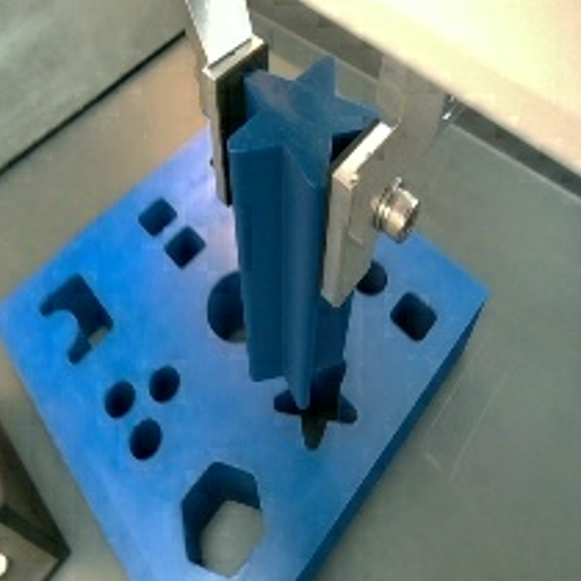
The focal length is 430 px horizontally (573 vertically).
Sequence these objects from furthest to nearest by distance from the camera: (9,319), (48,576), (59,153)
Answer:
(59,153)
(9,319)
(48,576)

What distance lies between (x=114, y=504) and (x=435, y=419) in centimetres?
19.8

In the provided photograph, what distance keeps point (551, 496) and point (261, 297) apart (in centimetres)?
21.7

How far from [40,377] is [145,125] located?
246mm

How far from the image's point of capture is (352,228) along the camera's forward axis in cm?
10.8

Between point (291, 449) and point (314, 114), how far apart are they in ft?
0.472

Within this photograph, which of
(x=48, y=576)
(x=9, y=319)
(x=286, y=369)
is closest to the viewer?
(x=286, y=369)

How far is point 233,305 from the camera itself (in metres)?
0.298

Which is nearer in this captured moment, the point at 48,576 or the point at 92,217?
the point at 48,576

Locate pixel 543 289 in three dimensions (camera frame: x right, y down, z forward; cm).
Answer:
(18.7, 0.0, 32.9)

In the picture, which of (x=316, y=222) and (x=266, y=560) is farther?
(x=266, y=560)

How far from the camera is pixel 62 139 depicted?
426 millimetres

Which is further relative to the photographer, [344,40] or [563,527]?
[344,40]

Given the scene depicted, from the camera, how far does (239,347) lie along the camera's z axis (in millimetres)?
253

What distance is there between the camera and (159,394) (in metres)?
0.252

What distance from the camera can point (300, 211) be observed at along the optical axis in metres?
0.116

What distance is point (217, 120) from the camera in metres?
0.131

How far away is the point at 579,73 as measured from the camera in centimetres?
6.4

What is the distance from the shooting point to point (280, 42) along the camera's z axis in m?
0.490

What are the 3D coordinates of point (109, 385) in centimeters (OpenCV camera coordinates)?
(-10.5, 4.2, 24.3)

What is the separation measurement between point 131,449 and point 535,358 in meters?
0.266

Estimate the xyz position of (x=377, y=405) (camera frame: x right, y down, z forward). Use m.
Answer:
(0.047, 0.047, 0.235)

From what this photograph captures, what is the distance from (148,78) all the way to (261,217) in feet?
1.322
